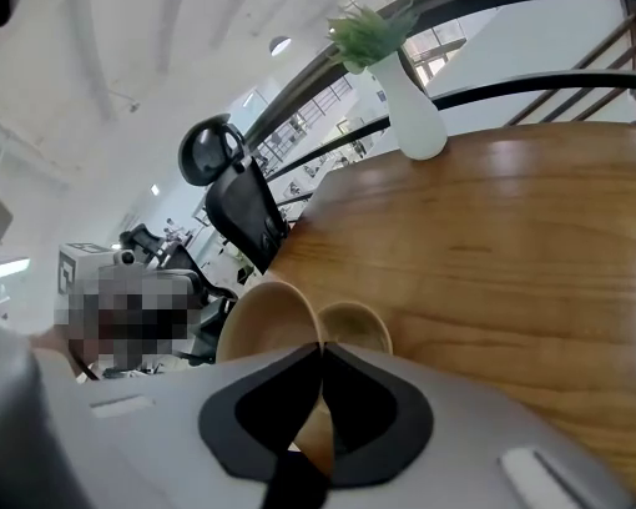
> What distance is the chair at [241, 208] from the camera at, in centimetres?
60.0 centimetres
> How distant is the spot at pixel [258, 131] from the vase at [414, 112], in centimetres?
62.8 centimetres
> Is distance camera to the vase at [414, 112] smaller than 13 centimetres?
Nope
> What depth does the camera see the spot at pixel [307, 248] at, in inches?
17.3 inches
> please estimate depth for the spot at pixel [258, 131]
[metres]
0.671 metres
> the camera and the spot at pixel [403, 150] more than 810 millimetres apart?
Nope
